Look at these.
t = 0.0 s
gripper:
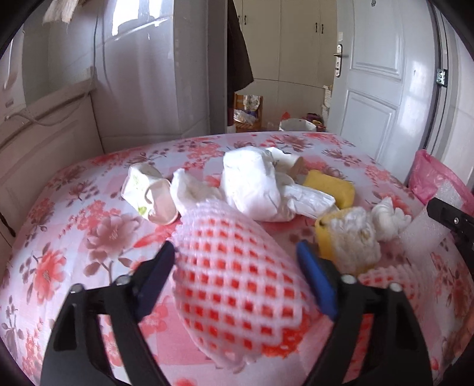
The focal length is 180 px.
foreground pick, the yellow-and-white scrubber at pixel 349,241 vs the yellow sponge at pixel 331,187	the yellow-and-white scrubber
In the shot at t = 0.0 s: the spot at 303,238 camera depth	182 mm
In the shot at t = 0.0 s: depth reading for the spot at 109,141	462 mm
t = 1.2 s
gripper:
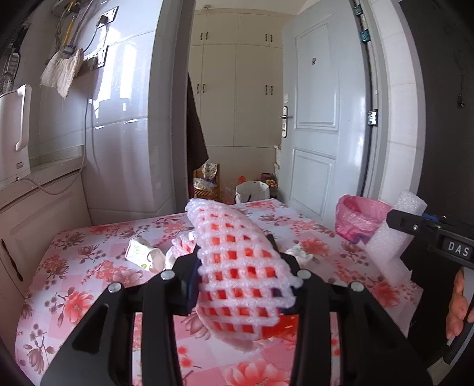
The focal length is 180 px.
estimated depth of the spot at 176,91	594 mm
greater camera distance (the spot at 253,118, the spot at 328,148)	the spot at 253,118
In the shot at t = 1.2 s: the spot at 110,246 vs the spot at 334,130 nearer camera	the spot at 110,246
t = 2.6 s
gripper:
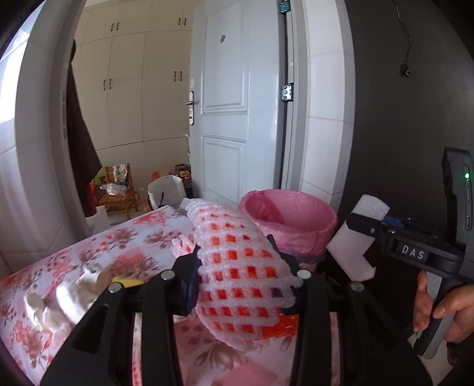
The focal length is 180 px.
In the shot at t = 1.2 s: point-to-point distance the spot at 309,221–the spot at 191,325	446 mm
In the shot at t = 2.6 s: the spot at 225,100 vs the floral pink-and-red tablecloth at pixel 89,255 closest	the floral pink-and-red tablecloth at pixel 89,255
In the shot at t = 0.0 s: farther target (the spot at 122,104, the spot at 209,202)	the spot at 122,104
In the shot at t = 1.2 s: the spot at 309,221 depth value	530 mm
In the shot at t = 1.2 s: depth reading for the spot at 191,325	211 mm
